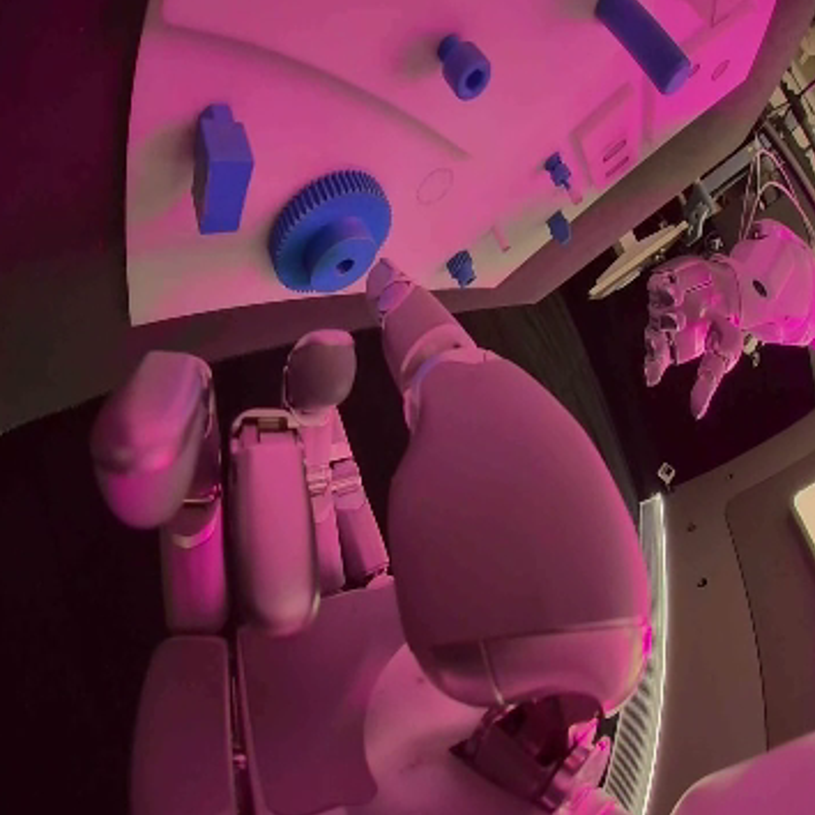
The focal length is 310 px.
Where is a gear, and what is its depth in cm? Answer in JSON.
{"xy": [330, 229], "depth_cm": 12.0}
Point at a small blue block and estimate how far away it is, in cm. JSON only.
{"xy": [219, 166], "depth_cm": 6.0}
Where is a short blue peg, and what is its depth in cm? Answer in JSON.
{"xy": [463, 65], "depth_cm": 6.5}
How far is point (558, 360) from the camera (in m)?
1.65
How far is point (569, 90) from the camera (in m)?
0.12
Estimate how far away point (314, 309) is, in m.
0.21
